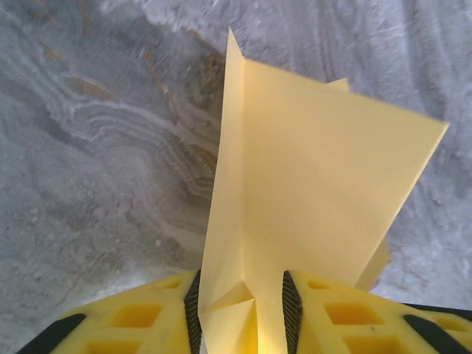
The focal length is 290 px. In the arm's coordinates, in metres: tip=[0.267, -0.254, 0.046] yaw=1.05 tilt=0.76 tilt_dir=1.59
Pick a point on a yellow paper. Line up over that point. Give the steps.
Yellow paper: pixel (294, 185)
Spot straight below the gripper: (202, 263)
Error right in the image ~ 0.044 m
Error up in the image ~ 0.028 m
Image right, in the arm's axes = (cos(yaw), sin(yaw)) = (cos(1.05), sin(1.05)) = (0.498, 0.867)
Image up, in the arm's axes = (-sin(yaw), cos(yaw)) = (-0.867, 0.498)
Move = error right * image right + error up * image up = 0.044 * (0.498, 0.867) + 0.028 * (-0.867, 0.498) = (-0.002, 0.052) m
Goal = tip + move = (0.267, -0.254) + (-0.002, 0.052) = (0.265, -0.202) m
Length of the move = sqrt((-0.002)**2 + 0.052**2) = 0.052 m
Lined up to begin with (within 0.02 m)? 0.052 >= 0.02, so no
